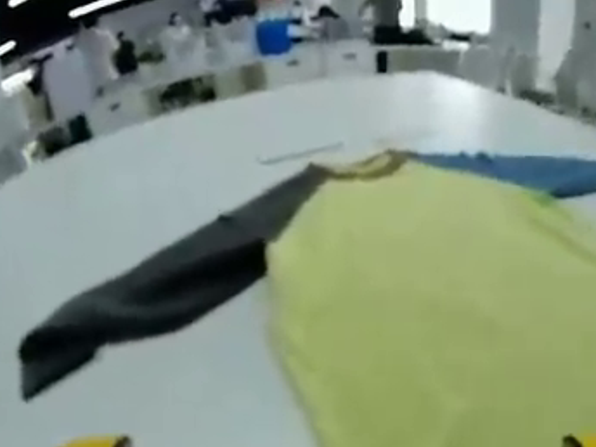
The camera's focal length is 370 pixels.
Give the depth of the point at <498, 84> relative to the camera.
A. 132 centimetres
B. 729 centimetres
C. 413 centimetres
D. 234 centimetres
D
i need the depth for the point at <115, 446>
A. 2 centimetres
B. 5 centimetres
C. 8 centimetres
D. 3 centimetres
C
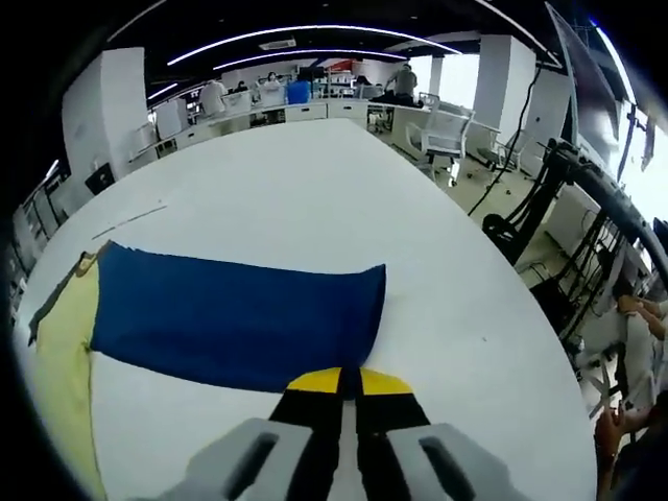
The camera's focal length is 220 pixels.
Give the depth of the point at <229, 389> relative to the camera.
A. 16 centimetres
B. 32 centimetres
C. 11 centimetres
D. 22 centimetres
C
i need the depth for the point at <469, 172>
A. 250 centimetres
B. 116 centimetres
A
